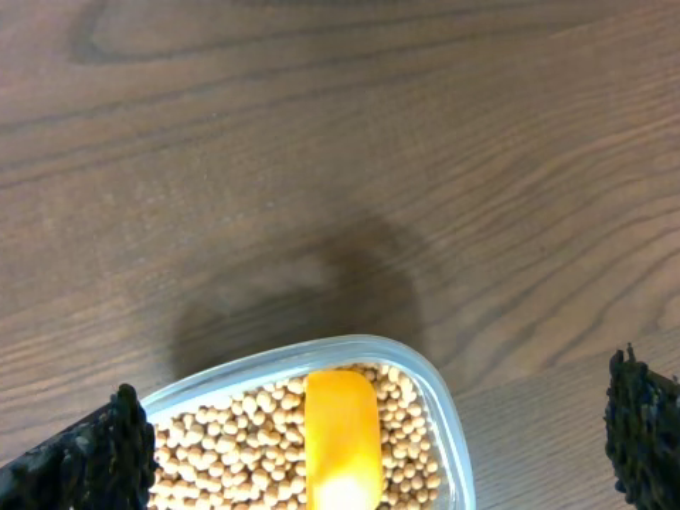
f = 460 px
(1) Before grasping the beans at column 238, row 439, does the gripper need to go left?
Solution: Yes
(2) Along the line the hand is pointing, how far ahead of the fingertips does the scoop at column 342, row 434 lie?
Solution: Approximately 0.066 m
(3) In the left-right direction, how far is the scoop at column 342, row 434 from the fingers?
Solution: Left 0.008 m
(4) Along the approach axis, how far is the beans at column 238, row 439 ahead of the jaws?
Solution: Approximately 0.083 m
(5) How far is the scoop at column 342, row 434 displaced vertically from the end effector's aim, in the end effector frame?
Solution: Down 0.072 m
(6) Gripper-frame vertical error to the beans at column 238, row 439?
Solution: Down 0.095 m
